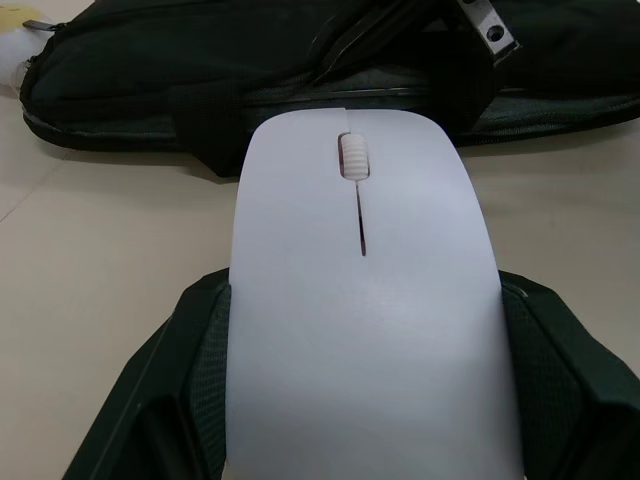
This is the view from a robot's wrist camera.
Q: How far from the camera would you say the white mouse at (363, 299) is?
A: 78 millimetres.
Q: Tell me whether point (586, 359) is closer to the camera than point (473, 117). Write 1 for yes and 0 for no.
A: 1
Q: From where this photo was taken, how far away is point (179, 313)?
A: 73 millimetres.
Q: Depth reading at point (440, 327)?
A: 76 millimetres.
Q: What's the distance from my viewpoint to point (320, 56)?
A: 177 millimetres.
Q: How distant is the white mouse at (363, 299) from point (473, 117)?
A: 139 millimetres.
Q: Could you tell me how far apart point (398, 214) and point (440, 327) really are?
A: 27 millimetres.
